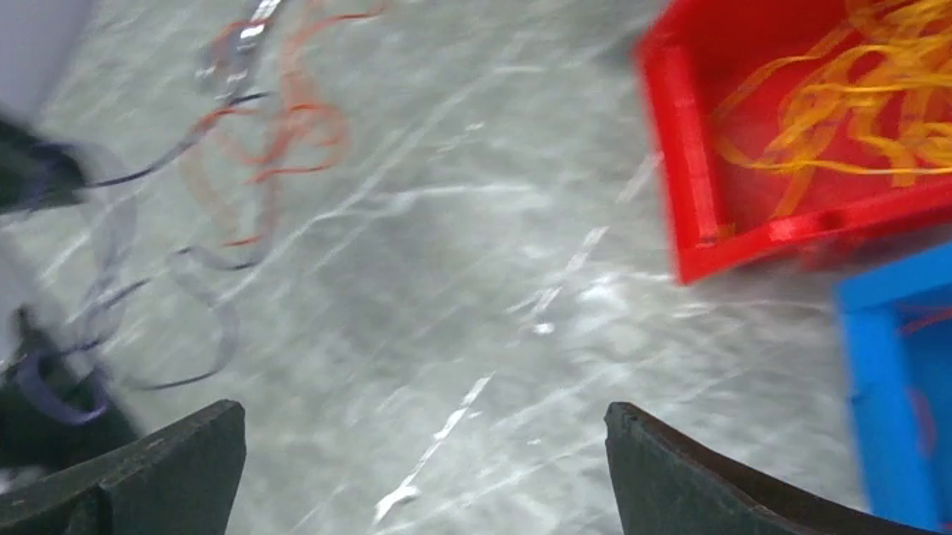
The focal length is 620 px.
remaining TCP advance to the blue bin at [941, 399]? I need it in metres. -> 0.060
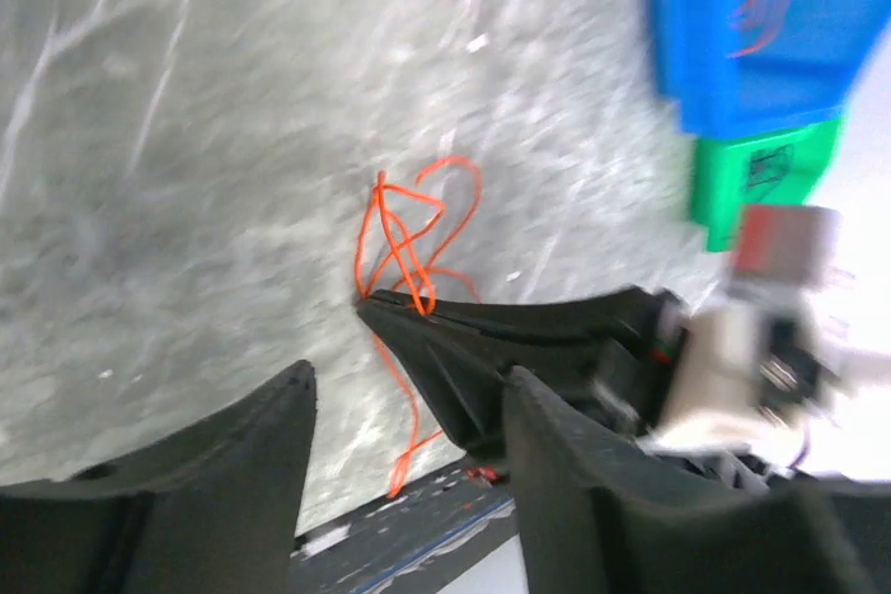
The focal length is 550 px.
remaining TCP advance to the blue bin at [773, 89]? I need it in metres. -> 0.260
